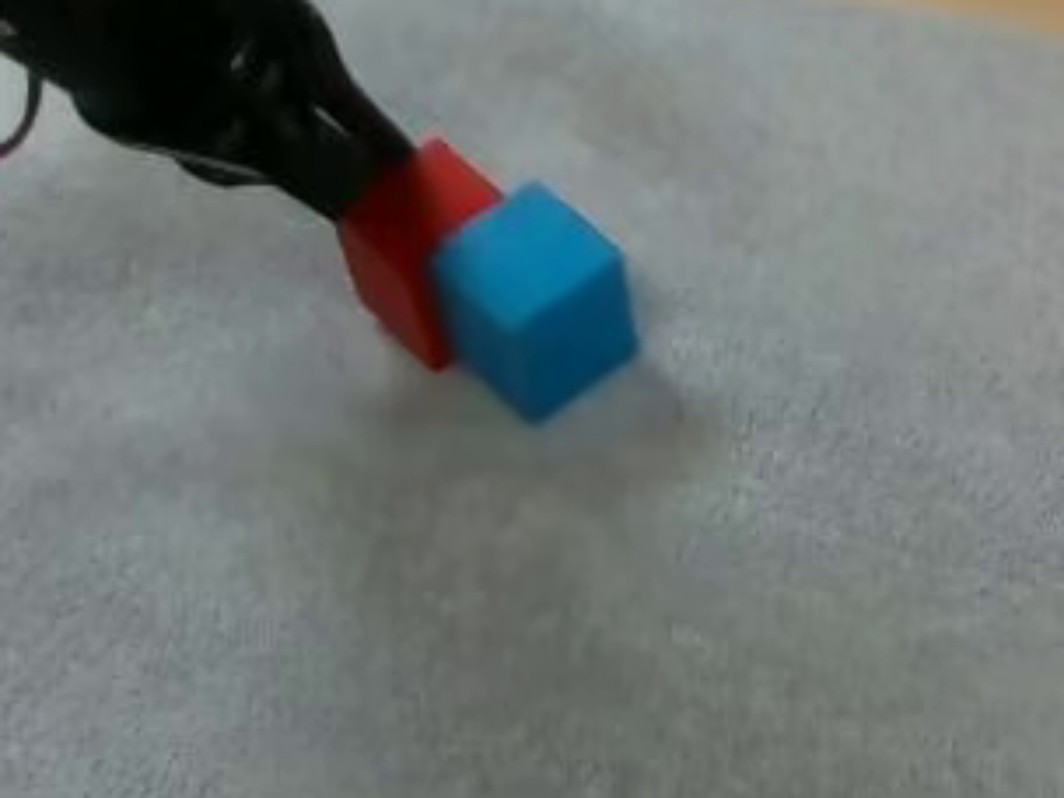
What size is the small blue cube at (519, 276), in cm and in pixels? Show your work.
Real size ≈ 5.3 cm
Endpoints: (478, 219), (595, 380)
Apparent size = √((595 - 478)² + (380 - 219)²) = 199 px
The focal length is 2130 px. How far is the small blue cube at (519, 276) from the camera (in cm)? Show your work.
Distance from the camera = focal length · real size / apparent size = 2130 · 5.3 / 199 = 56.7 cm
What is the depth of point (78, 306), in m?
0.656
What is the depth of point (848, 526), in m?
0.549
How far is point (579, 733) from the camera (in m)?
0.523
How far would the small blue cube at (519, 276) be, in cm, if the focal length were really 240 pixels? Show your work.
Distance from the camera = focal length · real size / apparent size = 240 · 5.3 / 199 = 6.4 cm
